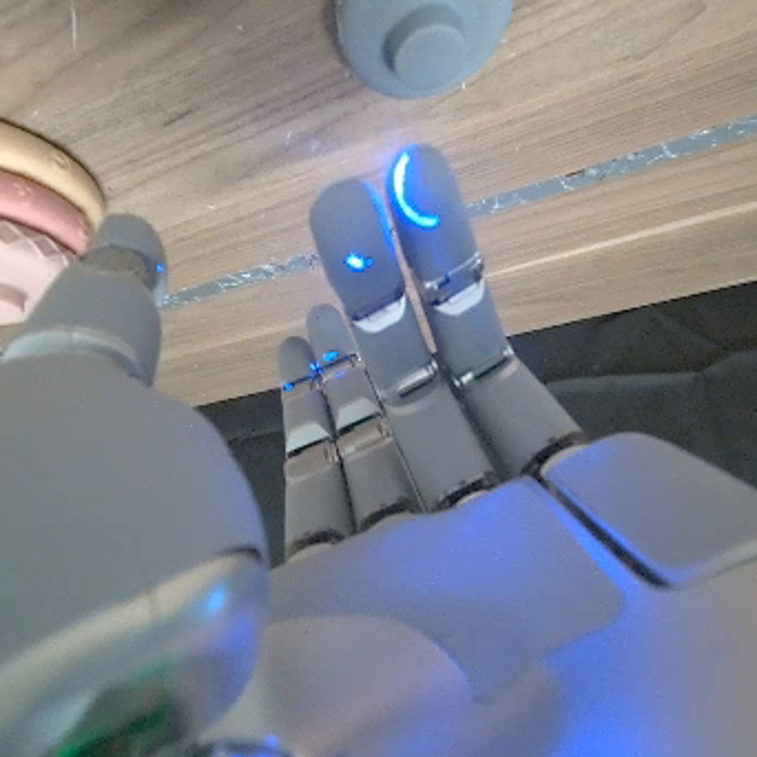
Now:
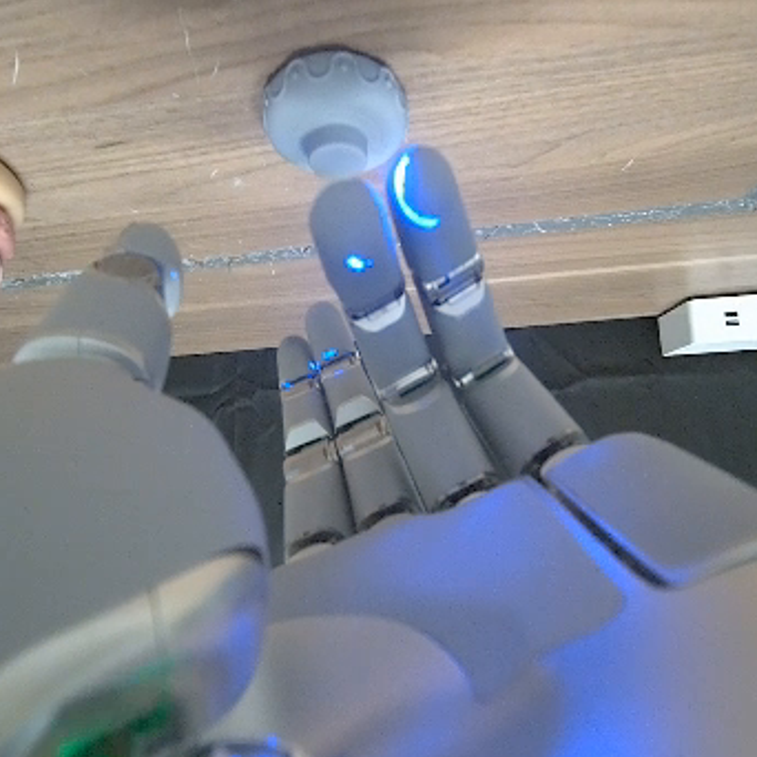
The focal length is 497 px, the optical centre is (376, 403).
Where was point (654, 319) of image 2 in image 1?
out of view
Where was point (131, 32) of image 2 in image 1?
out of view
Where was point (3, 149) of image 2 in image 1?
[77, 145]
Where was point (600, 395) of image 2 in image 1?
[750, 371]
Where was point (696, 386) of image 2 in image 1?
out of view
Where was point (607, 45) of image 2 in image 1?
out of view
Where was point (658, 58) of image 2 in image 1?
out of view
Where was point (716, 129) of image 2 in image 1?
out of view
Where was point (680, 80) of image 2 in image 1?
out of view
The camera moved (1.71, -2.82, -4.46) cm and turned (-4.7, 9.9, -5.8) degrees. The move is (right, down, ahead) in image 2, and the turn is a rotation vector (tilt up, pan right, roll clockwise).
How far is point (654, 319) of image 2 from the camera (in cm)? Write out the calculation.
Match in image 1: out of view, so can't triangulate
Estimated depth ≈ 57.4 cm
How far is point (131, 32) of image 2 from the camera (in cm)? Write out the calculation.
Match in image 1: out of view, so can't triangulate
Estimated depth ≈ 17.2 cm
